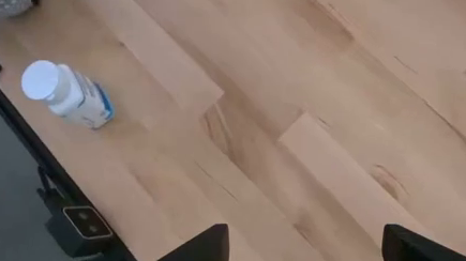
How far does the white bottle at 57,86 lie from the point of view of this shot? 32.4 cm
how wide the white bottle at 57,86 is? 4.7 cm
